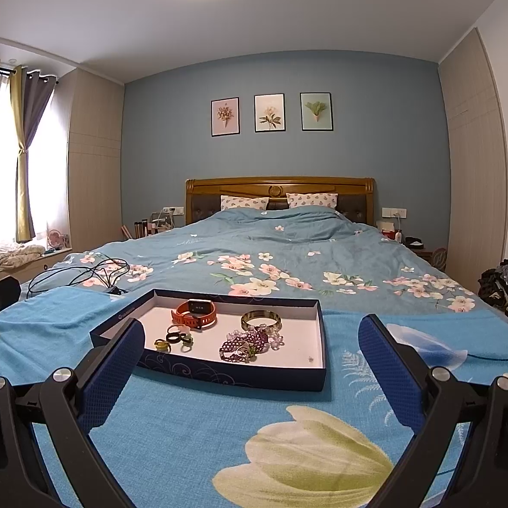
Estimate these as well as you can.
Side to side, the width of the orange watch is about 7.1 centimeters.
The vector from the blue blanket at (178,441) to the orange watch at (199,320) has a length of 21.0 centimeters.
